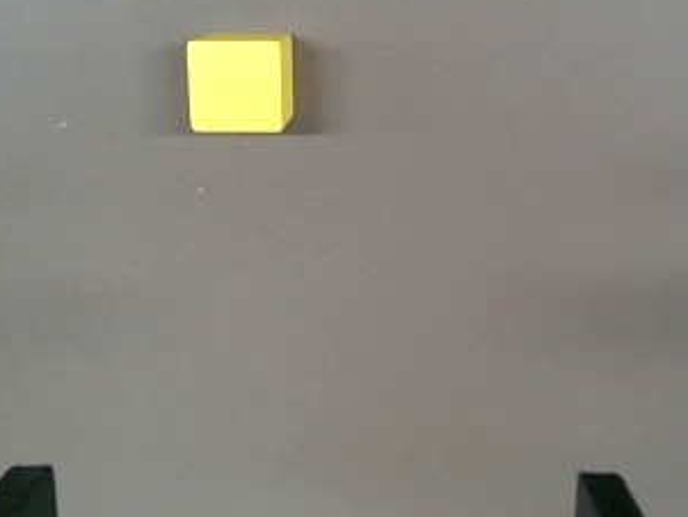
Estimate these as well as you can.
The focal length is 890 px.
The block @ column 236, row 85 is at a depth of 47 cm.
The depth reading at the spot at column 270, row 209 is 54 cm.
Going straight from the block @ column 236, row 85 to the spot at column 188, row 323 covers 17 cm.
